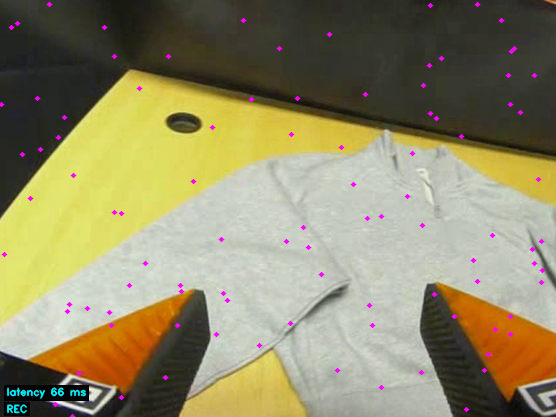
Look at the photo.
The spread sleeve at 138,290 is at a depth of 38 centimetres.
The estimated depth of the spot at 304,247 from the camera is 44 centimetres.
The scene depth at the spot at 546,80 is 59 centimetres.
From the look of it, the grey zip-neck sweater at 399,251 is 49 centimetres from the camera.
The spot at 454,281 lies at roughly 46 centimetres from the camera.
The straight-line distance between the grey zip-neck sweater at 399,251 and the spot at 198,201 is 24 centimetres.
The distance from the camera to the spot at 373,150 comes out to 62 centimetres.
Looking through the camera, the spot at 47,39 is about 54 centimetres away.
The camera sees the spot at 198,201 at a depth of 47 centimetres.
